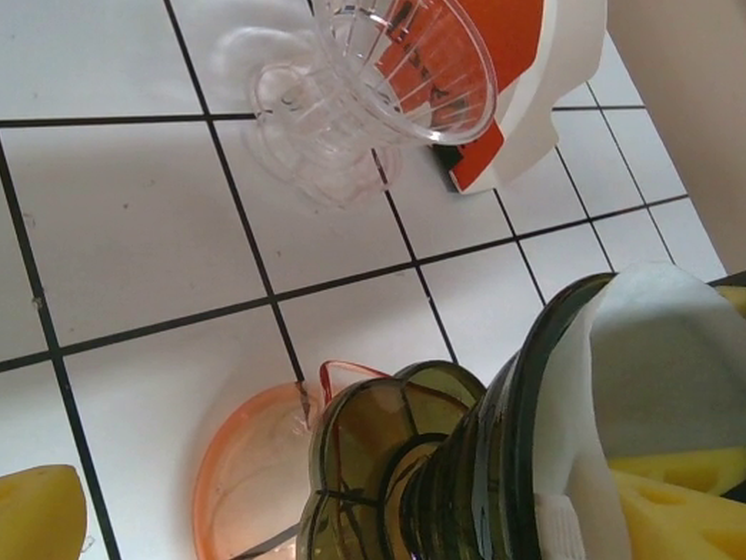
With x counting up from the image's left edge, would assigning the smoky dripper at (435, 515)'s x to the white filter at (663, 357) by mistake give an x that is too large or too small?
too small
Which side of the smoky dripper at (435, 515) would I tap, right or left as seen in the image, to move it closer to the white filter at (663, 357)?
left
